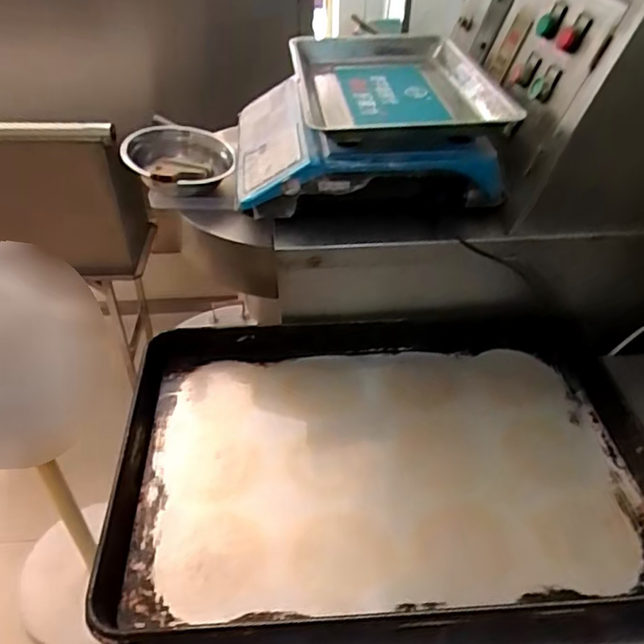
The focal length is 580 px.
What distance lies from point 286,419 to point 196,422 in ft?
0.376

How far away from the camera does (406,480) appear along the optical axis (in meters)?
0.671

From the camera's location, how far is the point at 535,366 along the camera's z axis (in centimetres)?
82.2

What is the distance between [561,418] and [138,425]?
0.525 metres

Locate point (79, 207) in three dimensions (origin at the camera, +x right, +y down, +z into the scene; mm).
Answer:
(-528, -250, 1270)

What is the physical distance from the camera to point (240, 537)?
622mm

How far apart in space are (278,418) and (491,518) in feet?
0.948

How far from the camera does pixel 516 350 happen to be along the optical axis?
2.753 ft

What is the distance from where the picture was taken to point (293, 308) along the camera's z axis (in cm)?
82.8

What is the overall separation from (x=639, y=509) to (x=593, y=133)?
0.434 meters

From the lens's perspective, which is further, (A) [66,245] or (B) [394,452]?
(A) [66,245]

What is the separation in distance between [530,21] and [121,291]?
145.2 cm

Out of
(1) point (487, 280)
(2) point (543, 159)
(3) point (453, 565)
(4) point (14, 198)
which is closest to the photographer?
(3) point (453, 565)

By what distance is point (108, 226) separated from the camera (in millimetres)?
1319

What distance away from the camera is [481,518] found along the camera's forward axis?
628 mm

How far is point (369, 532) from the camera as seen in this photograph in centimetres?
62.4

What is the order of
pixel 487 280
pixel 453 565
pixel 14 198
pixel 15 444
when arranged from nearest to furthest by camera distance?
pixel 453 565
pixel 487 280
pixel 15 444
pixel 14 198

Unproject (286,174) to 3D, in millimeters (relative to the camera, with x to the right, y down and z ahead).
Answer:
(-45, -187, 740)

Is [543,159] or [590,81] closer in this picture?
[590,81]

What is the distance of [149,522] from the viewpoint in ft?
2.069

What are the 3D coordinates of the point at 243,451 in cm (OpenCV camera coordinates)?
(-9.6, 15.9, 71.6)

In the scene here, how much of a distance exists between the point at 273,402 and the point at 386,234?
10.63 inches
